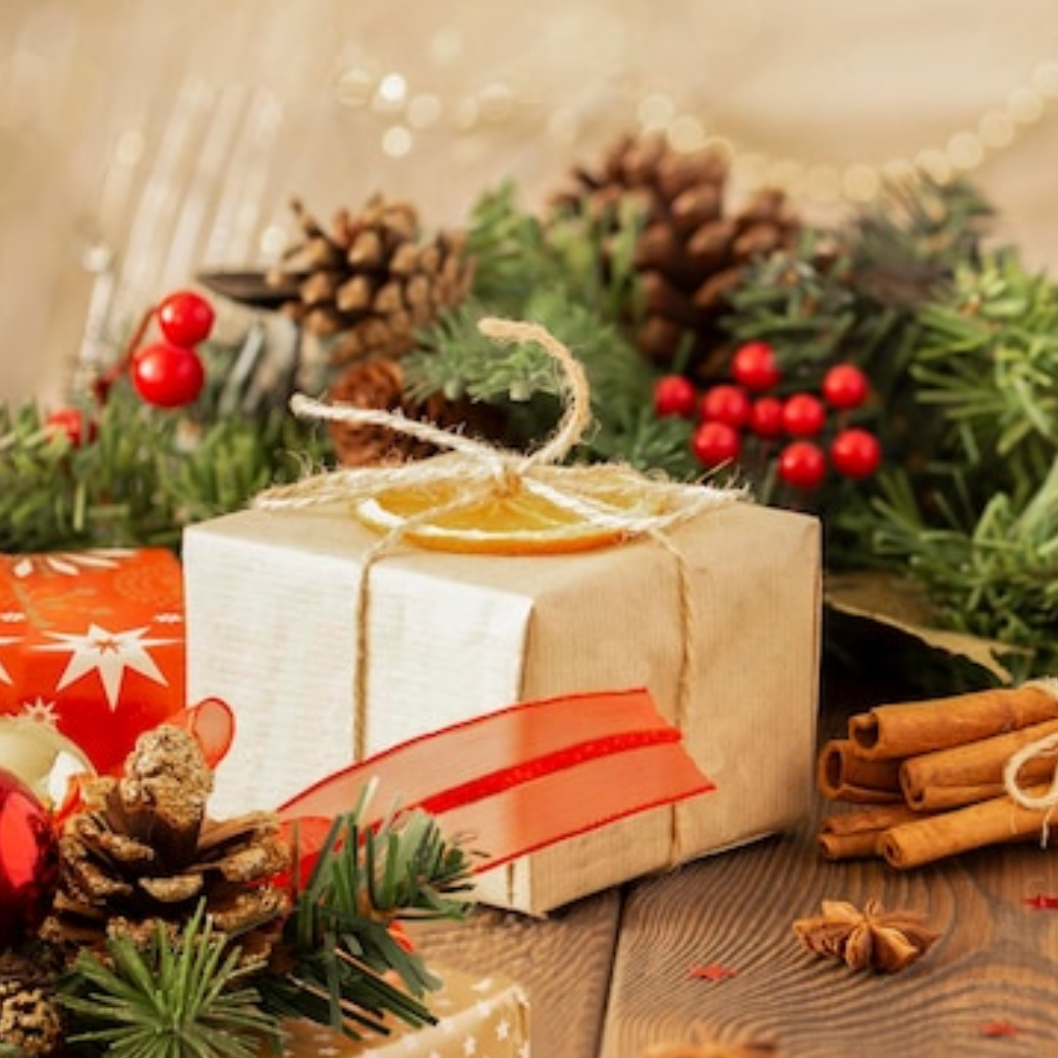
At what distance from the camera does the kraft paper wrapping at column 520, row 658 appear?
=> Approximately 23.9 in
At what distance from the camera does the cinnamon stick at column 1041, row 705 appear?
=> Approximately 26.0 in
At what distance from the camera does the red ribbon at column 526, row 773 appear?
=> Approximately 23.0 in
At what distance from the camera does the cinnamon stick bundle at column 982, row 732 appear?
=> Approximately 25.8 in
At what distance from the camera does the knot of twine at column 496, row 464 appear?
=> Approximately 25.5 in
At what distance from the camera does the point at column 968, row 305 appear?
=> Approximately 28.8 in
